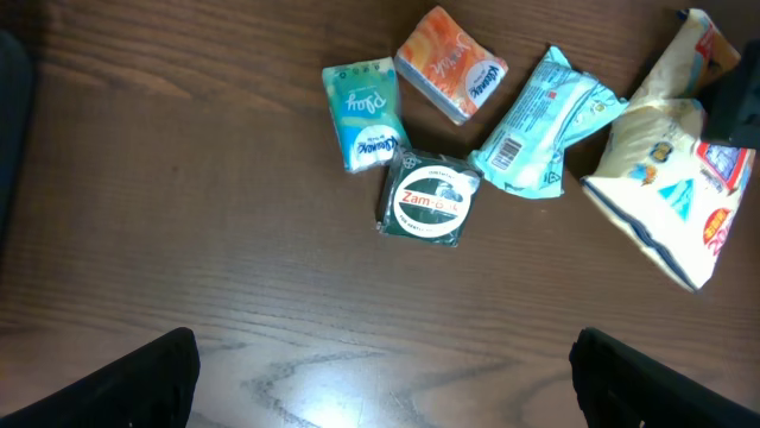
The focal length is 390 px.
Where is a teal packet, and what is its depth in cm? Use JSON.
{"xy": [540, 119], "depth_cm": 28.9}
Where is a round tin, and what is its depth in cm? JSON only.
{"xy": [430, 203], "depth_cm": 27.7}
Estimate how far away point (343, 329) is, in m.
0.306
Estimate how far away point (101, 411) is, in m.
0.069
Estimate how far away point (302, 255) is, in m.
0.302
